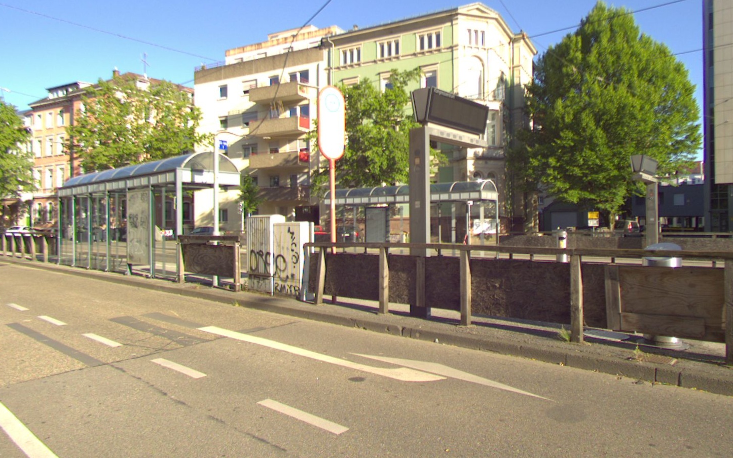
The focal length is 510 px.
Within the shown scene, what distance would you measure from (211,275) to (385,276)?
15.8 feet

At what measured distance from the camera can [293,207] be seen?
42488 millimetres

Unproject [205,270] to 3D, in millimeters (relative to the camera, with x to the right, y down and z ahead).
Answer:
(-3407, 845, 10888)

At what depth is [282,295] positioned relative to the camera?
9.15 metres

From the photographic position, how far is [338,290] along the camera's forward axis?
26.7 ft

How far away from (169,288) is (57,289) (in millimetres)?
3126

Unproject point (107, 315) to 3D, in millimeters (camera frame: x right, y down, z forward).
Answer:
(-4210, 1373, 8429)

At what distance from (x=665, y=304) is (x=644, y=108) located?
2703 centimetres

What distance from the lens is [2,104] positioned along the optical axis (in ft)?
191

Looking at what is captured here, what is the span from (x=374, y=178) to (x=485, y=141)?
24782 mm

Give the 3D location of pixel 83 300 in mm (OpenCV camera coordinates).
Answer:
(-5599, 1367, 10284)

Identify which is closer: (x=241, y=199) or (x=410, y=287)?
(x=410, y=287)

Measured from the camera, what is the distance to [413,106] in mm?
7194

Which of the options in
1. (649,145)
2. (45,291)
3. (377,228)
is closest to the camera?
(45,291)

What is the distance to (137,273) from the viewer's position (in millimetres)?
14630

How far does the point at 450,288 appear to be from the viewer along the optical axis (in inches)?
263

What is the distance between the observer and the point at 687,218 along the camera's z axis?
75119 mm

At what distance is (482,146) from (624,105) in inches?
908

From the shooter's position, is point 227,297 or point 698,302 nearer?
point 698,302

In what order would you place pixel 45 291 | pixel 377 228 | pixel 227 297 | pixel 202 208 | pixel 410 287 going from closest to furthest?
pixel 410 287 → pixel 227 297 → pixel 45 291 → pixel 377 228 → pixel 202 208

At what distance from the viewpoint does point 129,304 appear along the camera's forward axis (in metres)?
9.48

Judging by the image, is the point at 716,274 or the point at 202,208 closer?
the point at 716,274

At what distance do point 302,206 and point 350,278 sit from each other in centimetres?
3438
